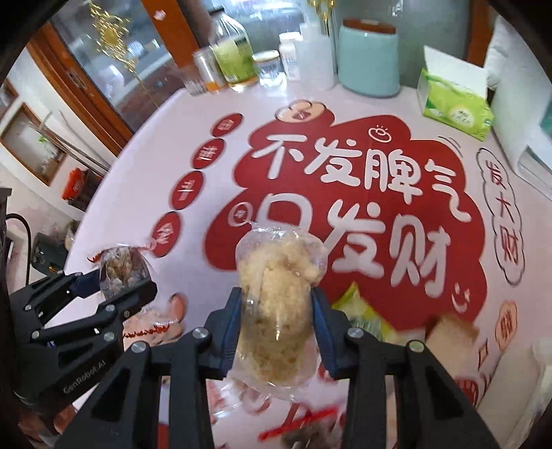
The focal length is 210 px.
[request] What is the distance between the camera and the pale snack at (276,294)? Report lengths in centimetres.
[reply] 11.3
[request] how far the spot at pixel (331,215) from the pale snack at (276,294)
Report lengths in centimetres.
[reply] 11.8
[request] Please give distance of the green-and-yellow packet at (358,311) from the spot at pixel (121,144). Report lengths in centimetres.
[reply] 123.7
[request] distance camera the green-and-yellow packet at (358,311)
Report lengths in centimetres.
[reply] 15.1
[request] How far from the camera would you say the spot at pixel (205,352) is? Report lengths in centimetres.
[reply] 7.1
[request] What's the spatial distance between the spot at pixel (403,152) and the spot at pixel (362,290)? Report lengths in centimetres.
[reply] 18.0
